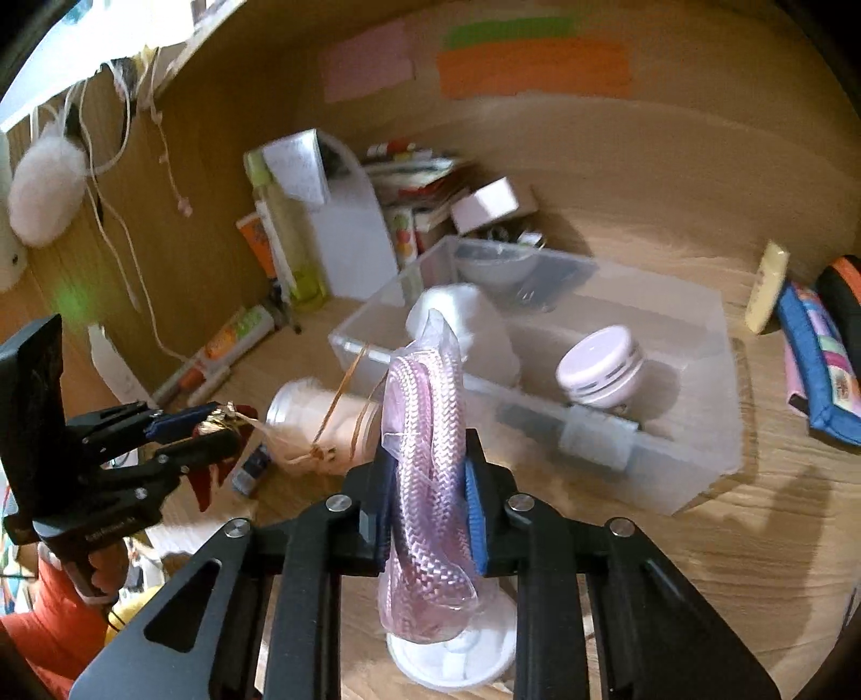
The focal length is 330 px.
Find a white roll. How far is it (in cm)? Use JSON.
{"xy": [463, 318], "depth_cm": 19.5}
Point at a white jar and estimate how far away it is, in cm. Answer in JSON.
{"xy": [318, 415], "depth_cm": 19.2}
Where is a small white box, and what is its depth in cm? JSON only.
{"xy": [487, 202], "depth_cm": 29.6}
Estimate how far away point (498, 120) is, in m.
0.288
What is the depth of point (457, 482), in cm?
9.4
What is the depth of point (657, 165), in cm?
23.0
